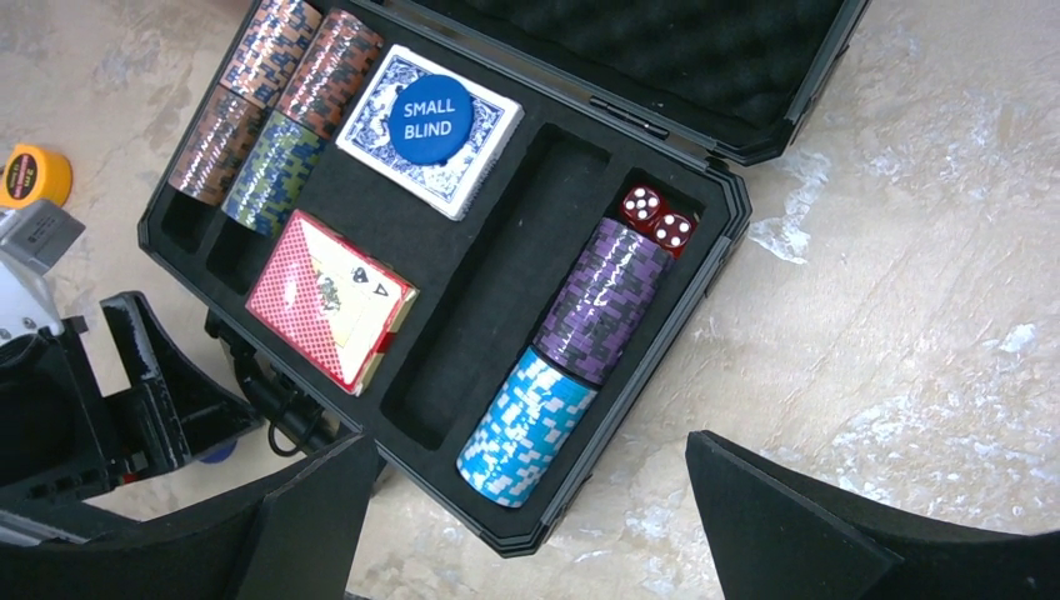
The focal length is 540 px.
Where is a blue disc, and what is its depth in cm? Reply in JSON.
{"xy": [431, 115], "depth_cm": 28.0}
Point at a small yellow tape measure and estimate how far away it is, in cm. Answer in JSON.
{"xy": [38, 174], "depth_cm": 44.5}
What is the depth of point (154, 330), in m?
0.30
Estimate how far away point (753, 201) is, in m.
0.29
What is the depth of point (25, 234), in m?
0.28
